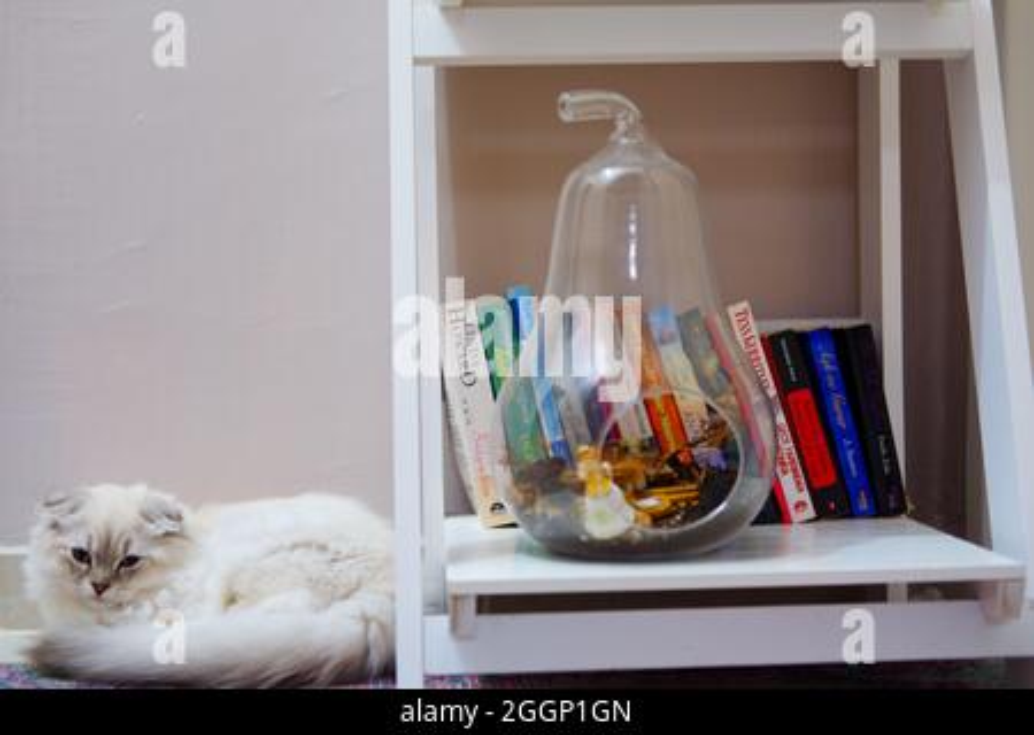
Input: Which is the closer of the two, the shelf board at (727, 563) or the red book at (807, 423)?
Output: shelf board
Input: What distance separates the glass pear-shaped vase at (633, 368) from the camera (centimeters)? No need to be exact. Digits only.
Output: 158
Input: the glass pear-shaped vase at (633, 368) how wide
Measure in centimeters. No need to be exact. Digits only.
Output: 22
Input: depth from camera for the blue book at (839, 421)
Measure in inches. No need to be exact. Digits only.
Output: 69
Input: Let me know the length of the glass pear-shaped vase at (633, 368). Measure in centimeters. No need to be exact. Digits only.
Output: 42
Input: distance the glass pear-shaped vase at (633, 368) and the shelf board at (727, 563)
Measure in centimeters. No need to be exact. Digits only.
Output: 19
